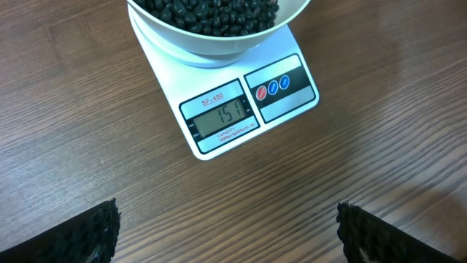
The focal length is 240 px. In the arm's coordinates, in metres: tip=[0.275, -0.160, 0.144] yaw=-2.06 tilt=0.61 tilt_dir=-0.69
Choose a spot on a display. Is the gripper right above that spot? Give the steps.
Display: pixel (220, 121)
Where the gripper would land: (211, 184)
Error right in the picture: about 0.006 m
Error up in the picture: about 0.063 m
Picture right, in the arm's axes = (cos(yaw), sin(yaw)) = (cos(-2.06), sin(-2.06)) = (-0.470, -0.883)
Picture up, in the arm's axes = (-sin(yaw), cos(yaw)) = (0.883, -0.470)
Move = error right * picture right + error up * picture up = 0.006 * (-0.470, -0.883) + 0.063 * (0.883, -0.470) = (0.053, -0.035) m
Target = tip + move = (0.275, -0.160) + (0.053, -0.035) = (0.328, -0.195) m
Distance to move = sqrt(0.053^2 + (-0.035)^2) = 0.064 m
Lined up (within 0.02 m)? 0.064 >= 0.02, so no
